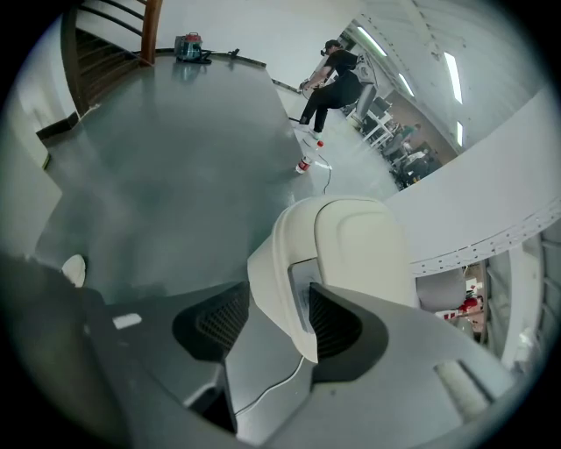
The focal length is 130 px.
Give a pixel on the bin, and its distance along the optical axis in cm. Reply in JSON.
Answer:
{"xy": [351, 245], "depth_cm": 13.5}

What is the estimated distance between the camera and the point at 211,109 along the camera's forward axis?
2.327 ft

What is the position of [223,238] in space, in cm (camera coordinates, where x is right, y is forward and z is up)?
(-20.7, 46.5, -6.8)

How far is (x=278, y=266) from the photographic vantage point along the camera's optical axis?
0.431 ft

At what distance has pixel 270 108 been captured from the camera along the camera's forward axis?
40.39 inches

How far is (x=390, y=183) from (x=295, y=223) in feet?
13.45

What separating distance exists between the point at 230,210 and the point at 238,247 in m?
0.15

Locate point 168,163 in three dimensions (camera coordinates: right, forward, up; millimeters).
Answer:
(-495, 464, 257)

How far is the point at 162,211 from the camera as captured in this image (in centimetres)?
39.8

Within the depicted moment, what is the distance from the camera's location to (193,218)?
44.2 centimetres

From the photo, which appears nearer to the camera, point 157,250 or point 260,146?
point 157,250

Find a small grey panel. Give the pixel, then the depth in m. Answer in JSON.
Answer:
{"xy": [301, 294], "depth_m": 0.120}

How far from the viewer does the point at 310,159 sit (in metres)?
0.69

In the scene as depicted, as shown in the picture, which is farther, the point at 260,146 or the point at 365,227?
the point at 260,146

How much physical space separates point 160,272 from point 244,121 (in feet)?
3.23

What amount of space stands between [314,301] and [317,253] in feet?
0.15

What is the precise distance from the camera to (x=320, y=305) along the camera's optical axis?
91 mm

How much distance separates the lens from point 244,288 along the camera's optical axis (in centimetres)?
10.1

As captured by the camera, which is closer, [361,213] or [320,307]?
[320,307]
